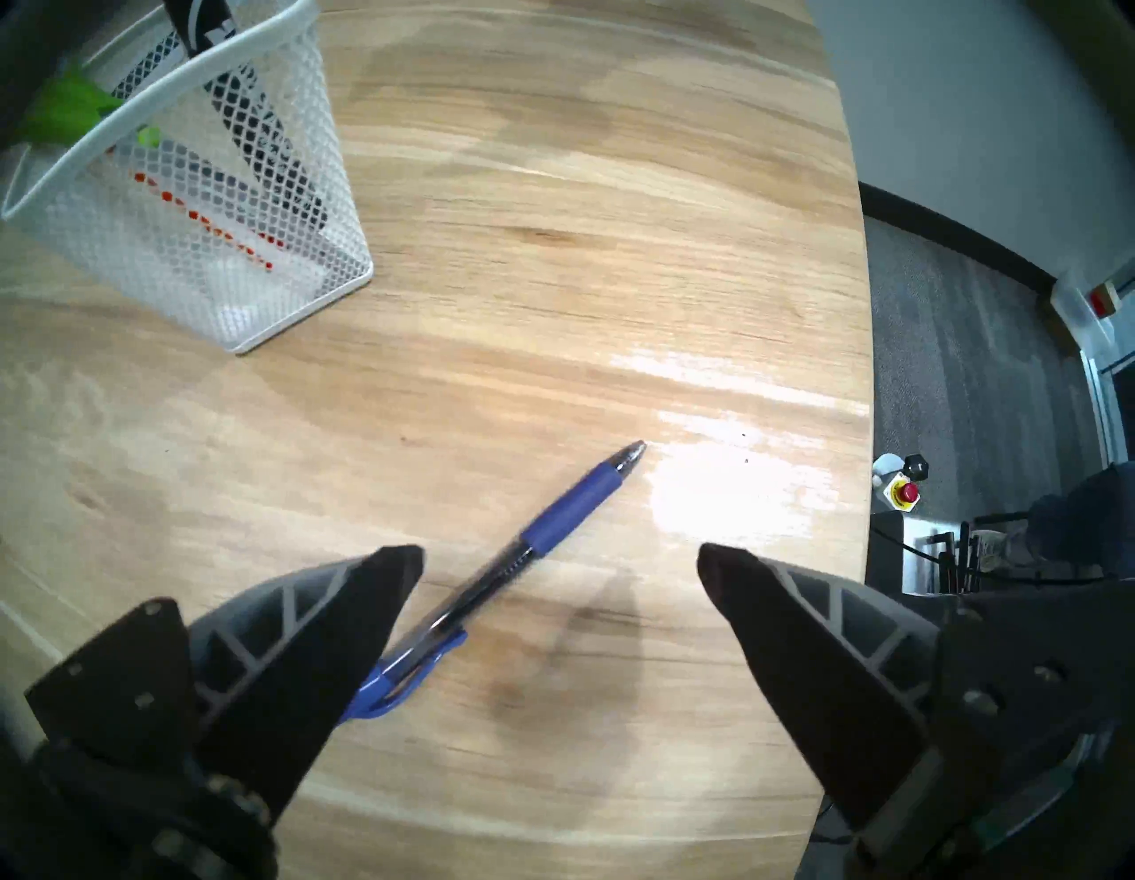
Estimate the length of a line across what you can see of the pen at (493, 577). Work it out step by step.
True span ~ 12.8 cm
Edge pixels: (351, 719), (628, 445)
Span in the image = sqrt((628 - 351)**2 + (719 - 445)**2) = 390 px
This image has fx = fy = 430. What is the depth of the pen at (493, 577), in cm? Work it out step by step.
Depth = focal length * true span / span in the image = 430 * 12.8 / 390 = 14.1 cm
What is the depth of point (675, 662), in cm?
14.1
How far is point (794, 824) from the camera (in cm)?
12.5
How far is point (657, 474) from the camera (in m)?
0.159
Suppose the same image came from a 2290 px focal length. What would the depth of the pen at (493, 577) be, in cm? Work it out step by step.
Depth = focal length * true span / span in the image = 2290 * 12.8 / 390 = 75.2 cm
